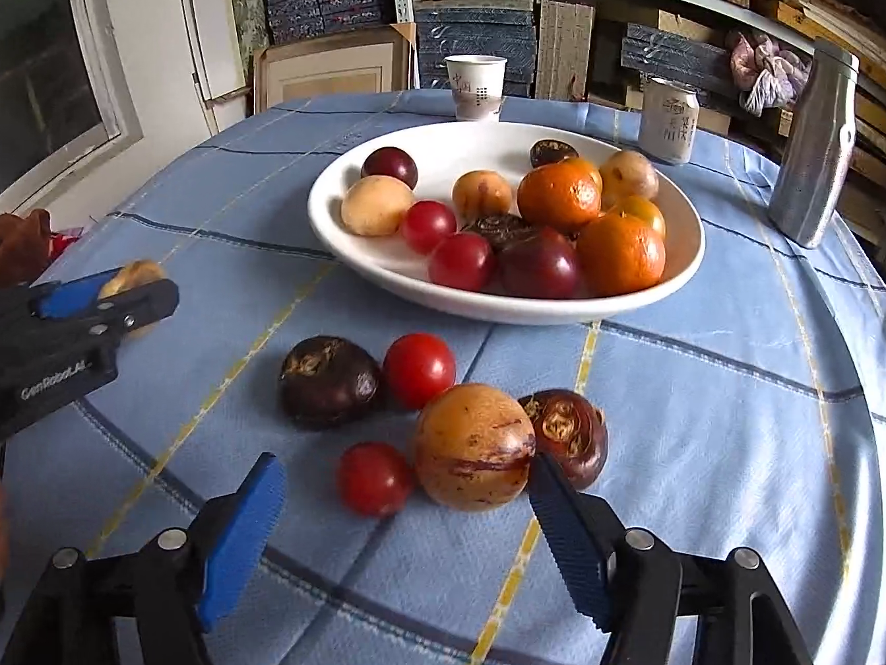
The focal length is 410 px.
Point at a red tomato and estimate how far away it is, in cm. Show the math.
Position in the image: (418, 362)
Opposite edges: (390, 388), (447, 346)
Span in the image = sqrt((447 - 390)^2 + (388 - 346)^2) = 71 px
True span: about 2.8 cm
Depth = focal length * true span / span in the image = 410 * 2.8 / 71 = 16.2 cm
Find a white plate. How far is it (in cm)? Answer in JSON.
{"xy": [444, 150], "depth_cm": 31.6}
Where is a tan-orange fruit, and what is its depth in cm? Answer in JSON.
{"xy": [557, 195], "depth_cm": 18.6}
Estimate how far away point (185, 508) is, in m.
0.146
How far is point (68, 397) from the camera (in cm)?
9.8
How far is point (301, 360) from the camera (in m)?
0.170
